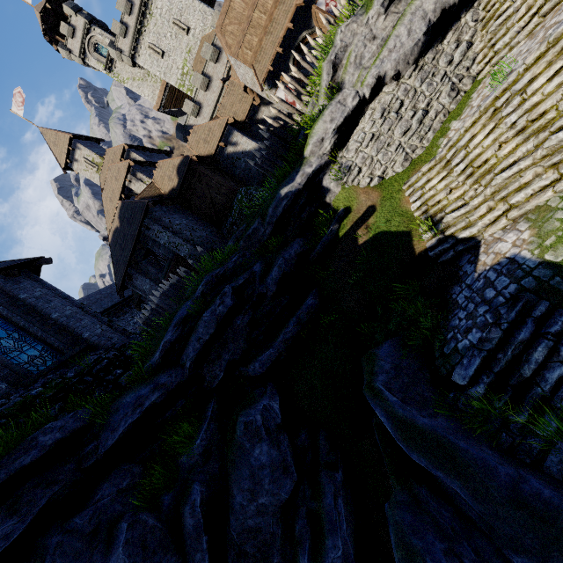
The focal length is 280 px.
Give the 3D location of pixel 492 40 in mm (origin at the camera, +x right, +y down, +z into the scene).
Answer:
(6923, -7935, 9250)

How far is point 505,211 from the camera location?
285 inches

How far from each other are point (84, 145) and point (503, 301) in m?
37.8

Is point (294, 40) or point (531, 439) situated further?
point (294, 40)

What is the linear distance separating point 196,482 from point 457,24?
665 inches

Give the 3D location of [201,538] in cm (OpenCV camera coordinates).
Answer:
(-190, 614, 672)

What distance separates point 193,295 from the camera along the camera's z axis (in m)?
10.4

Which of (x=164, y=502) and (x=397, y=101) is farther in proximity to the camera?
(x=397, y=101)

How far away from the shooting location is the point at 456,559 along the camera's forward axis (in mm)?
4293

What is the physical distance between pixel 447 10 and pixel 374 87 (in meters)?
3.00

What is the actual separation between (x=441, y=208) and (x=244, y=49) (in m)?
17.7

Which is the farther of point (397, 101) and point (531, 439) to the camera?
point (397, 101)

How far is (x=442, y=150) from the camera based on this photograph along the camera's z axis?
9.22m

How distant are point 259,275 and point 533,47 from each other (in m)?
9.69

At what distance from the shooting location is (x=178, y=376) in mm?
8898

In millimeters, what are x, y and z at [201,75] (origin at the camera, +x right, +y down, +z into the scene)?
(-9177, -23519, 32094)

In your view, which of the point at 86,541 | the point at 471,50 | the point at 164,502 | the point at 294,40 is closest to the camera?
the point at 86,541

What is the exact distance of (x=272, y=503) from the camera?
685 cm

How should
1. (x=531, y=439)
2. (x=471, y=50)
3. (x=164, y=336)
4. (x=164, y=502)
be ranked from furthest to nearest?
(x=471, y=50) → (x=164, y=336) → (x=164, y=502) → (x=531, y=439)

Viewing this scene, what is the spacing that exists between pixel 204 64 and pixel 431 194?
3446 centimetres

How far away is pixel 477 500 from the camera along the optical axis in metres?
4.58

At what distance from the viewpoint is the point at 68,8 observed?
3941 centimetres

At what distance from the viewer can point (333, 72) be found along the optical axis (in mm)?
11391
